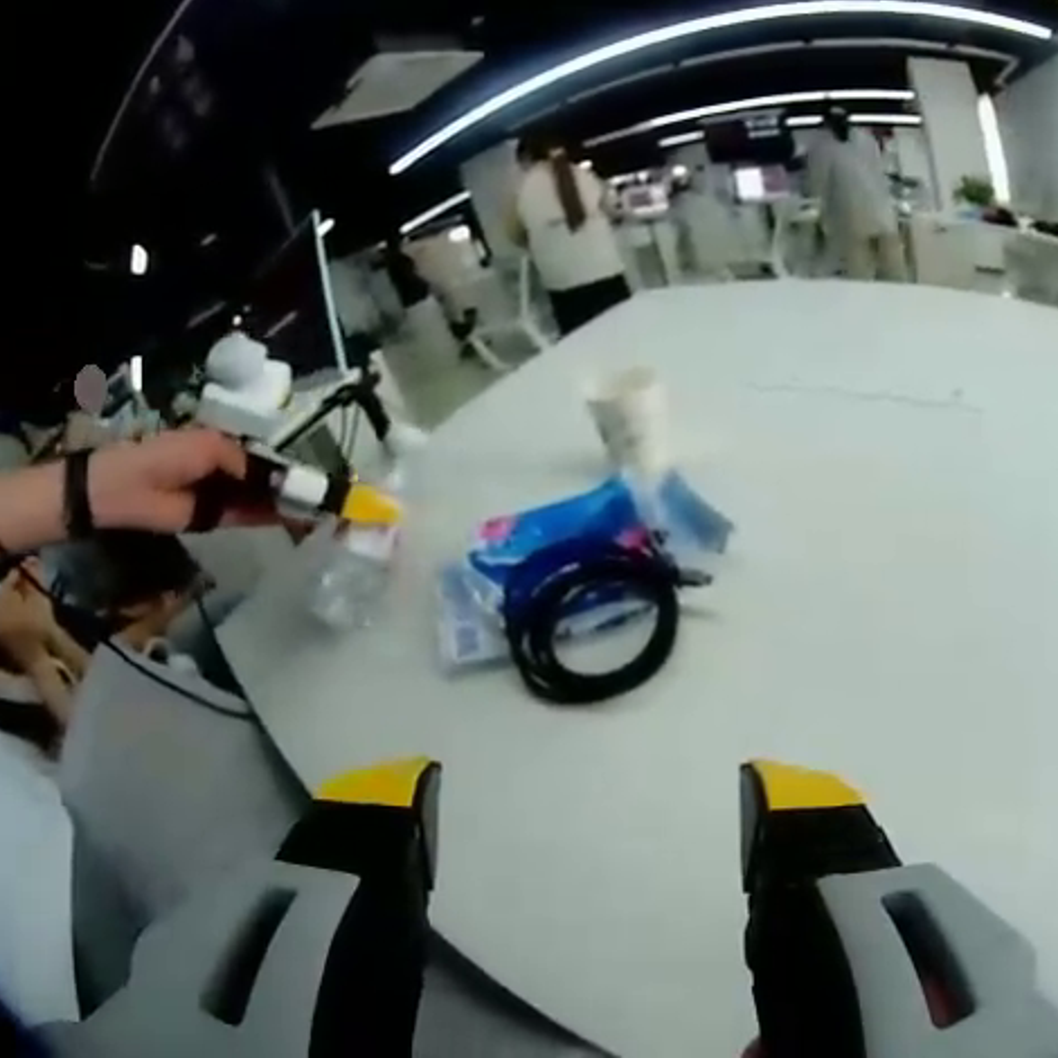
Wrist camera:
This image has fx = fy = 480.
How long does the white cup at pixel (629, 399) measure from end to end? 4.0 in.
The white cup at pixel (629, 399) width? 2.4 in.
